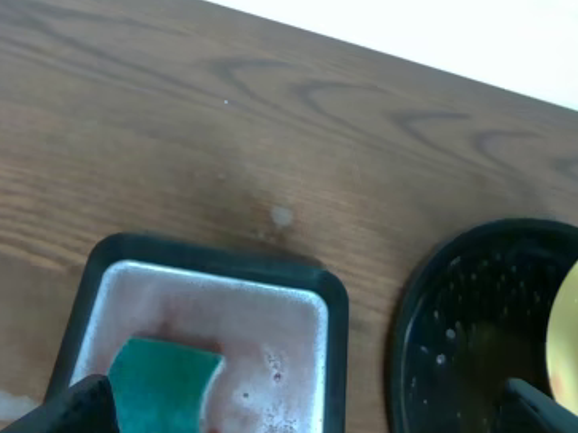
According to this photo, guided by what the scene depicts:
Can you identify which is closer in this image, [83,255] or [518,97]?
[83,255]

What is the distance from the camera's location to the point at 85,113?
0.469 metres

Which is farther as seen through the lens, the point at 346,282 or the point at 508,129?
the point at 508,129

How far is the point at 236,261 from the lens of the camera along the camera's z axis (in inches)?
15.72

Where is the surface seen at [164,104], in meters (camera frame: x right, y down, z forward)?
(-0.117, -0.106, 0.495)

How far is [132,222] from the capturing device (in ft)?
1.390

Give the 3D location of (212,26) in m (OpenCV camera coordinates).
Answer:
(-0.083, -0.207, 0.568)

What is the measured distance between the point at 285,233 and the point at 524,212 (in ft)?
0.862

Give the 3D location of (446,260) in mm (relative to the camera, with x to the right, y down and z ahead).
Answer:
(142, 39, 460)

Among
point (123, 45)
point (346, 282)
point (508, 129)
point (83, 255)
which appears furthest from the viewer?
point (508, 129)

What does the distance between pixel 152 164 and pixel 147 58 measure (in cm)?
13.3

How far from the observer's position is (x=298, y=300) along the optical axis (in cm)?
40.9

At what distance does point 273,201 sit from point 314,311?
11.2 centimetres

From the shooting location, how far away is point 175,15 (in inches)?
22.18

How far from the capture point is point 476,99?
2.001 feet

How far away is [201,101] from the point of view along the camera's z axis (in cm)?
50.8

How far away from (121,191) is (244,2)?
0.280 m

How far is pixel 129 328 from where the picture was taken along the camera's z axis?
1.213ft

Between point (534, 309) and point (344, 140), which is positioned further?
point (344, 140)

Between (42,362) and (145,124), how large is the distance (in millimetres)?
224

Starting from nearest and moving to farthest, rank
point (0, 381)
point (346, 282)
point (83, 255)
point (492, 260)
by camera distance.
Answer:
point (0, 381), point (83, 255), point (346, 282), point (492, 260)

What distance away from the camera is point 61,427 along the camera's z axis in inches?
3.04

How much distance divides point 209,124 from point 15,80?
176 mm
